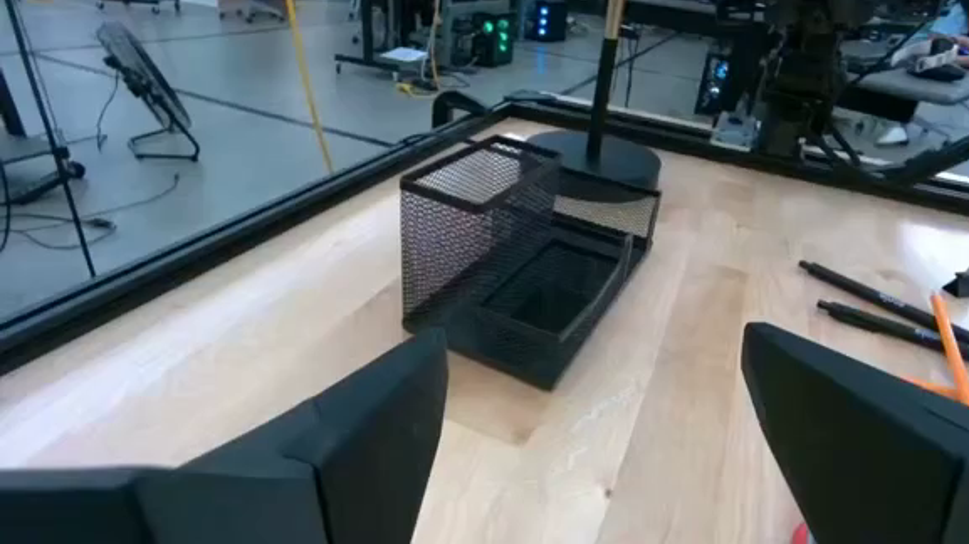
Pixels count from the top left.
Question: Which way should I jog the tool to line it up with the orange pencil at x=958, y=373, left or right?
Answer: right

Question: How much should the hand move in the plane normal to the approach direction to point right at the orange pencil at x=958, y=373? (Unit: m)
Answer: 0.254 to the right, 0.137 down

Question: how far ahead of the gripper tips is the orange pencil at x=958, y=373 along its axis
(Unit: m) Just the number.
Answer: 0.199

